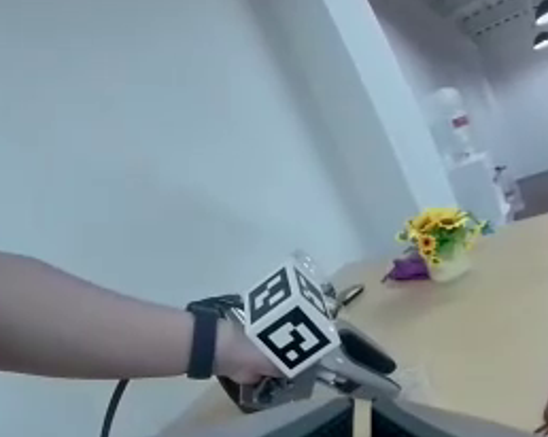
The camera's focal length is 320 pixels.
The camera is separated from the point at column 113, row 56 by 35.3 inches.
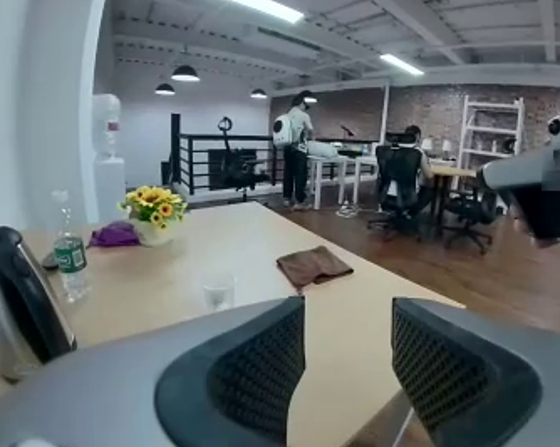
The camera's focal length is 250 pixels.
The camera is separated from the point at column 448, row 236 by 101.0 inches.
